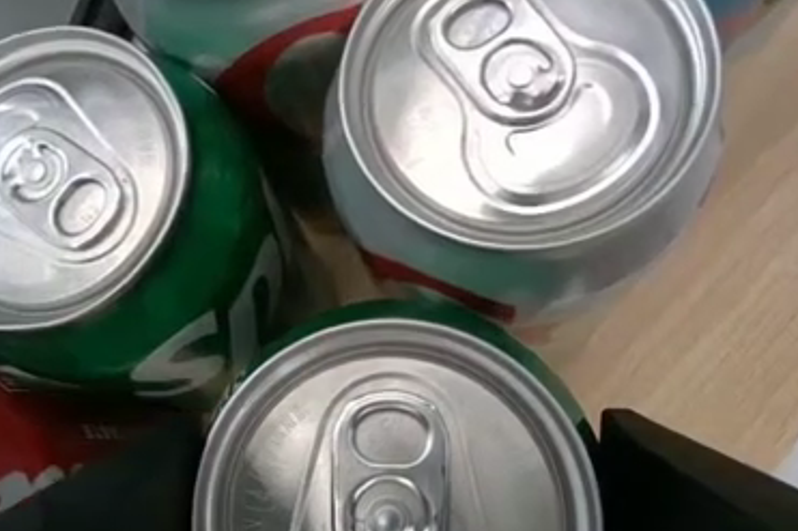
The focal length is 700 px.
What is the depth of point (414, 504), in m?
0.093
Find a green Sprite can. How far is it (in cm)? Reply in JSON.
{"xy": [399, 510], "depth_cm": 9.4}
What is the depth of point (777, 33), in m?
0.211
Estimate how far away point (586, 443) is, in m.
0.093
